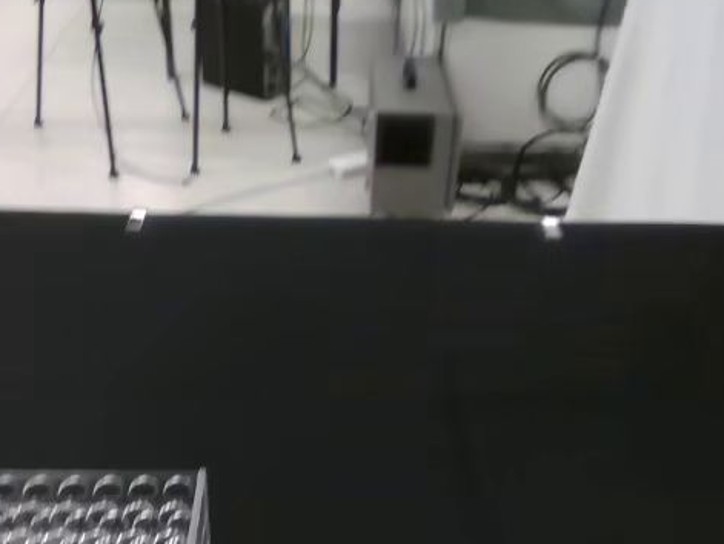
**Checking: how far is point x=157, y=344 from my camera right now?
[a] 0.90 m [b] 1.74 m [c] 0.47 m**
[a]

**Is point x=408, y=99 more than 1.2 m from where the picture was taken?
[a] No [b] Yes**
[b]

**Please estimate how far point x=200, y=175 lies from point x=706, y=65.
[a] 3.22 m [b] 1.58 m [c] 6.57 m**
[b]

